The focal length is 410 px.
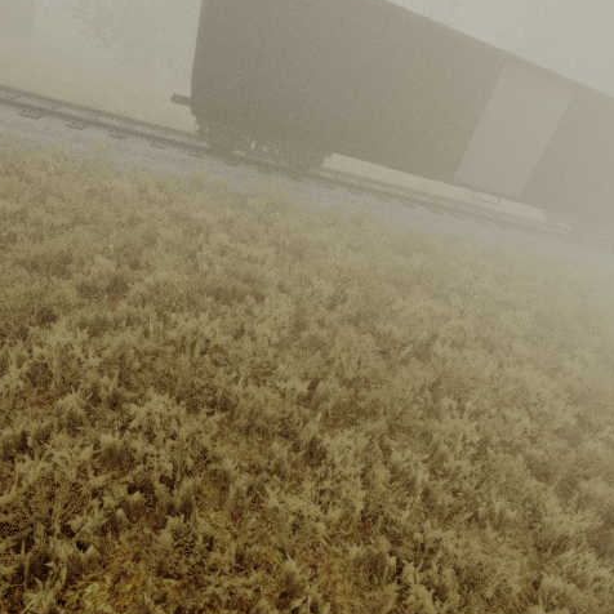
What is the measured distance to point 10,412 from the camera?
12.9ft

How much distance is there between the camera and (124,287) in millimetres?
6273

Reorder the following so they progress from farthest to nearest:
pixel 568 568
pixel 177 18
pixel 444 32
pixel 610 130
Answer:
pixel 177 18 → pixel 610 130 → pixel 444 32 → pixel 568 568

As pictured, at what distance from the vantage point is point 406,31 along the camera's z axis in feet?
33.4

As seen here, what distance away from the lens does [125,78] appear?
22083 millimetres

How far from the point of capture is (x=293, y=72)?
33.2 ft

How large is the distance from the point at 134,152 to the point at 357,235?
605 cm

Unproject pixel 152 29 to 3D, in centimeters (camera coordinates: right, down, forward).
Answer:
(-906, -1638, 2387)

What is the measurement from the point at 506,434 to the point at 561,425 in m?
1.06

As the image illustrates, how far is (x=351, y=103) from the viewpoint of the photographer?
35.5ft

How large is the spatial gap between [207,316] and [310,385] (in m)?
1.63

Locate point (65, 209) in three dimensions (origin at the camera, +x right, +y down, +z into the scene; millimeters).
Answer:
(-4198, -1700, 7149)

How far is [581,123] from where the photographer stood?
12.7 meters

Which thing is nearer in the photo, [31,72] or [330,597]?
[330,597]

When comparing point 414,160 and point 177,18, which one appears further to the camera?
point 177,18

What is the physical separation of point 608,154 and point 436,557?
1531 cm

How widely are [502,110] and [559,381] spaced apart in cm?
1308

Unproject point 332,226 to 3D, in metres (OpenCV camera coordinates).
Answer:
(0.64, -2.06, 10.43)

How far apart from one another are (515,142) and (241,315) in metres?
15.4

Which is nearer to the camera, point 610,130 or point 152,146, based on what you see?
point 152,146

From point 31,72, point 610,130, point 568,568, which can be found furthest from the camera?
point 31,72

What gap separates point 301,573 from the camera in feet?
11.1

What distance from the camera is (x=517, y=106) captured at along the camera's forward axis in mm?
15448
